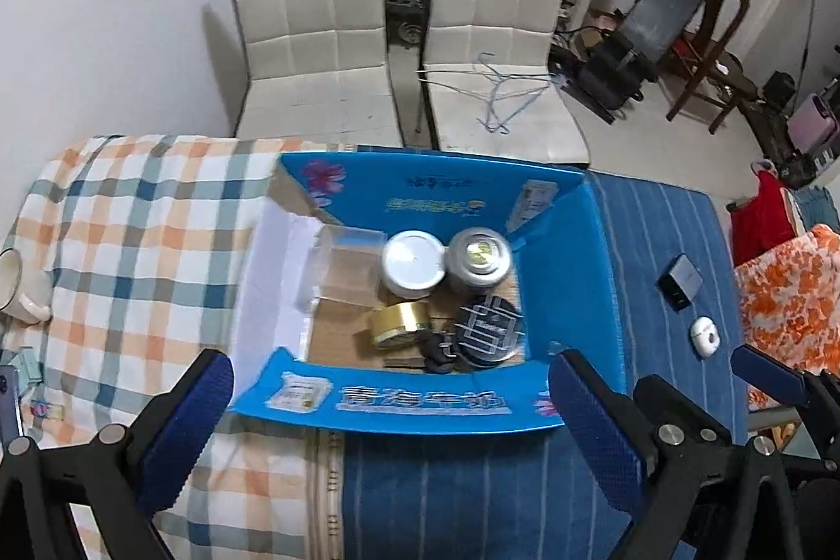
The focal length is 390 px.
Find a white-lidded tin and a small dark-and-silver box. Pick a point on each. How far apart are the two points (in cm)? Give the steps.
White-lidded tin: pixel (413, 262), depth ≈ 41.4 cm
Small dark-and-silver box: pixel (681, 280), depth ≈ 42.6 cm
Offset across the image ≈ 38.2 cm
Depth offset = 42.6 - 41.4 = 1.2 cm
Straight-line distance = √(offset across the image² + depth offset²) = √(38.2² + 1.2²) = 38.2 cm
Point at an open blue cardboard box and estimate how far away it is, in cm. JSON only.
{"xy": [424, 195], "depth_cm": 41.6}
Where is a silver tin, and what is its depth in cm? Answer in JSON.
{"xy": [479, 259], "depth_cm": 39.6}
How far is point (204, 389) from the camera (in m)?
0.091
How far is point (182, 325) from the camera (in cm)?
41.1
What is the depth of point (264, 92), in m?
1.012
